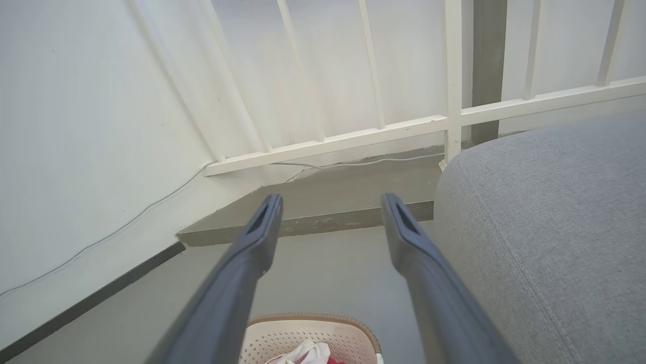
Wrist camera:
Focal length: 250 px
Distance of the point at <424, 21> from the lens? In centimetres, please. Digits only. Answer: 73.4
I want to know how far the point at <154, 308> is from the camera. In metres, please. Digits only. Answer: 0.712
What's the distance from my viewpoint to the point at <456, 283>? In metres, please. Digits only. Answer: 0.067
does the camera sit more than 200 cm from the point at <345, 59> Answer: no
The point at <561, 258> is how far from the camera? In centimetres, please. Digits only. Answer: 21.0
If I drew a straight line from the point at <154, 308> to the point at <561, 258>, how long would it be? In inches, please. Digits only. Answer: 36.4
